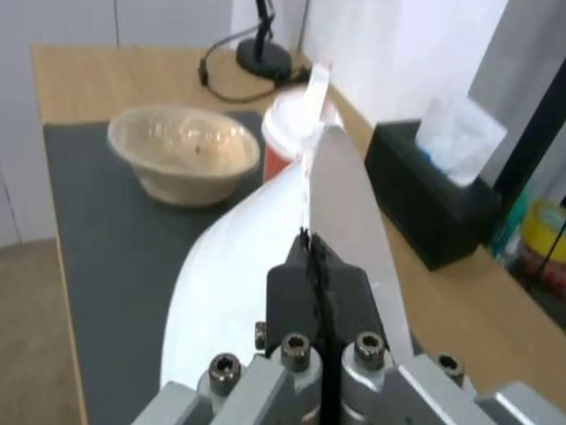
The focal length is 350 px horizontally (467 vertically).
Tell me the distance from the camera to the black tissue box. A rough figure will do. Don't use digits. twenty-one inches
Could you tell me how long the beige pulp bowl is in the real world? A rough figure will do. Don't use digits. eight inches
